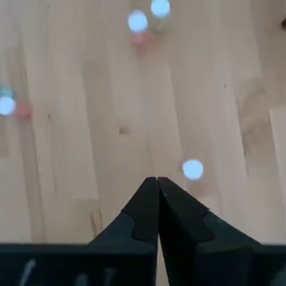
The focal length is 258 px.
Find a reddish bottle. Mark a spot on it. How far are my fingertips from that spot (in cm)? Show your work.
Where the fingertips would meet: pixel (157, 185), depth ≈ 10.9 cm
Reddish bottle: pixel (193, 168), depth ≈ 34.1 cm
Forward = object depth - fingertip depth = 34.1 - 10.9 = 23.2 cm
Right of the fingertips ≈ 7.0 cm
Down from the fingertips ≈ 1.8 cm
Total distance = √(forward² + right² + down²) = √(23.2² + 7.0² + 1.8²) = 24.3 cm
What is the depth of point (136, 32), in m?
0.362
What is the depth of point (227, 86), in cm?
40.0
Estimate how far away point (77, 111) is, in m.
0.420
